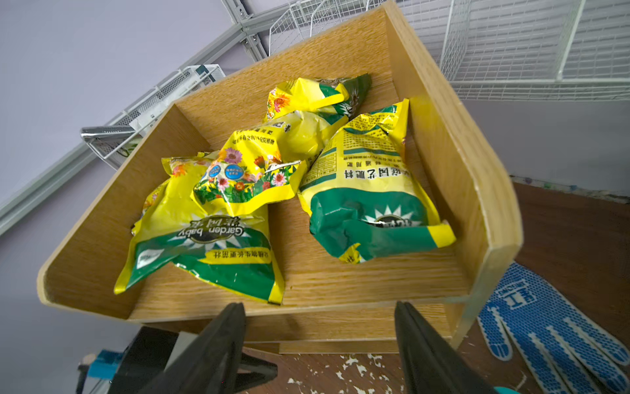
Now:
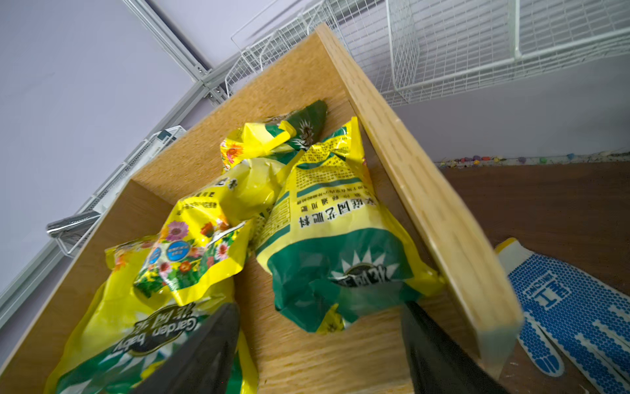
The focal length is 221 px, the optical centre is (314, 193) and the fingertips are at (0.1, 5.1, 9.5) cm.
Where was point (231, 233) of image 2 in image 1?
[288, 167]
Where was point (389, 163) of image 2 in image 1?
[450, 133]
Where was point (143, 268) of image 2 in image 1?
[203, 179]
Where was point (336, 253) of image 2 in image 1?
[371, 204]
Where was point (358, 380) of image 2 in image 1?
[370, 295]
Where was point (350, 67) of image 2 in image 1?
[419, 50]
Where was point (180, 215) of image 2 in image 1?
[235, 144]
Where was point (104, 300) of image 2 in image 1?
[168, 196]
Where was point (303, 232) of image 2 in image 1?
[347, 182]
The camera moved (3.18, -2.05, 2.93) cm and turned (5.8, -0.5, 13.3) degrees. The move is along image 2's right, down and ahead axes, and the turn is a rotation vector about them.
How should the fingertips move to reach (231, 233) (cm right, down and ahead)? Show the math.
Same point in image 1: (288, 167)
Lens distortion: small
Without the rotation = (288, 167) rotated by (-5.8, 0.5, -13.3) degrees = (287, 196)
Shift in x = 287 − 231 = 56 px
Pixels from centre = 287 − 314 = -27 px
Depth = (focal length × move right − pixels from centre × move ahead) ÷ shift = (221 × 3.18 − (-27) × 2.93) ÷ 56 = (702.78 − (-79.11)) ÷ 56 = 781.89 ÷ 56 = 14.0 cm
Right of the camera = (x − centre x) × depth ÷ focal length = (231 − 314) × 14.0 ÷ 221 = -5.3 cm
Down from the camera = (y − centre y) × depth ÷ focal length = (233 − 193) × 14.0 ÷ 221 = 2.5 cm
From the fingertips = (right, down, depth) − fingertips = (-5.3, 2.5, 14.0) − (0.1, 5.1, 9.5) = (-5.4, -2.6, 4.5) cm
If I closed now, would that point be between the fingertips? no
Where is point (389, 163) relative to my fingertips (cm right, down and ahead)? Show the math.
Same point in image 1: (450, 133)
Lens distortion: small
Without the rotation = (450, 133) rotated by (-5.8, 0.5, -13.3) degrees = (434, 127)
Shift in x = 434 − 389 = 45 px
Pixels from centre = 434 − 314 = 120 px
Depth = (focal length × move right − pixels from centre × move ahead) ÷ shift = (221 × 3.18 − 120 × 2.93) ÷ 45 = (702.78 − 351.6) ÷ 45 = 351.18 ÷ 45 = 7.8 cm
Right of the camera = (x − centre x) × depth ÷ focal length = (389 − 314) × 7.8 ÷ 221 = 2.6 cm
Down from the camera = (y − centre y) × depth ÷ focal length = (163 − 193) × 7.8 ÷ 221 = -1.1 cm
From the fingertips = (right, down, depth) − fingertips = (2.6, -1.1, 7.8) − (0.1, 5.1, 9.5) = (2.5, -6.2, -1.7) cm
If I closed now, would that point be between the fingertips? no
